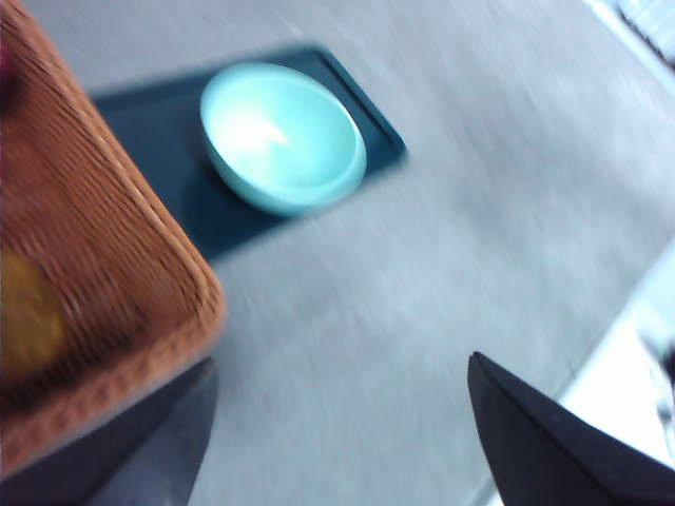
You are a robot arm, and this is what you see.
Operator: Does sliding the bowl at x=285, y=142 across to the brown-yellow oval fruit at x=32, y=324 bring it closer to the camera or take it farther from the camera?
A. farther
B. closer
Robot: B
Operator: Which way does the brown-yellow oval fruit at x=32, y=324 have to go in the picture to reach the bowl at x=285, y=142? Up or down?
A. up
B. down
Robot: A
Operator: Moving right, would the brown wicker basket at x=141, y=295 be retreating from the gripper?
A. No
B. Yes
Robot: A
